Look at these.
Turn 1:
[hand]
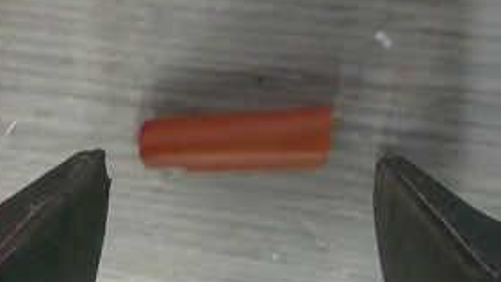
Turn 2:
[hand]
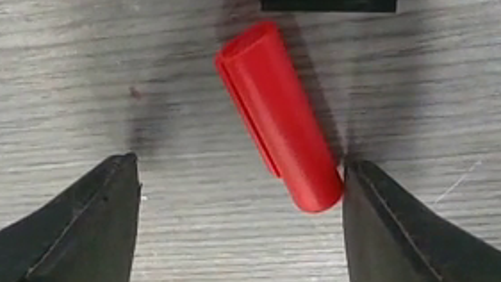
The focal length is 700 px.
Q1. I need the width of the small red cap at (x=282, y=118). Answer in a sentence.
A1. Edge to edge, the small red cap at (x=282, y=118) spans 0.5 inches.

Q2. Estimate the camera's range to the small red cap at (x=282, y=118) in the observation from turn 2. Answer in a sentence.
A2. As far as I can tell, the small red cap at (x=282, y=118) in the observation from turn 2 is 5.3 inches from the camera.

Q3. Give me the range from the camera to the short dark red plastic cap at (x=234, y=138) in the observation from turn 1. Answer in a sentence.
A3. The depth of the short dark red plastic cap at (x=234, y=138) in the observation from turn 1 is 5.9 inches.

